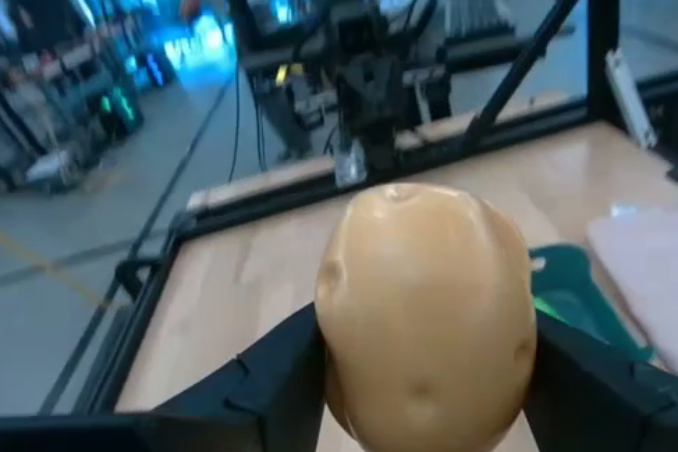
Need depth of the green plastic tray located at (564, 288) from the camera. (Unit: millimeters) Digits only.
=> 444
